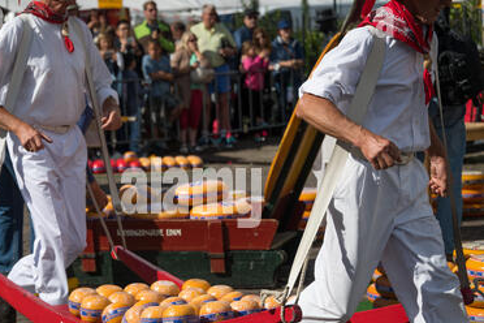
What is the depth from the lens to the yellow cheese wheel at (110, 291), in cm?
538.5
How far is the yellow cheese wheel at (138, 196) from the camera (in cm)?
791.0
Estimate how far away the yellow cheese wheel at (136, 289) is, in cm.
535.7
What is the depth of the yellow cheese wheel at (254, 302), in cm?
478.1
